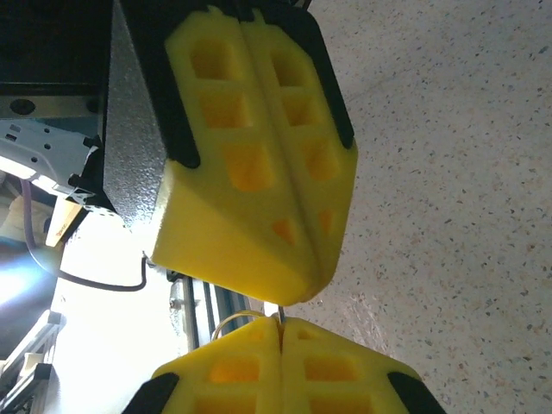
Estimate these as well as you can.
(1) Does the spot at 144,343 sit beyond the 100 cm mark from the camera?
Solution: No.
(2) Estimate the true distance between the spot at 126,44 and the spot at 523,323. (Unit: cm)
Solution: 21.1 cm.
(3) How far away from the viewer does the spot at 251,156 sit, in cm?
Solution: 6.9 cm.
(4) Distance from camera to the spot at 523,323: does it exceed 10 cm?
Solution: Yes.
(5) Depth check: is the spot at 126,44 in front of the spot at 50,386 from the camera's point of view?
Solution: Yes.
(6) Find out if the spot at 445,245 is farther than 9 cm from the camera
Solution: Yes.
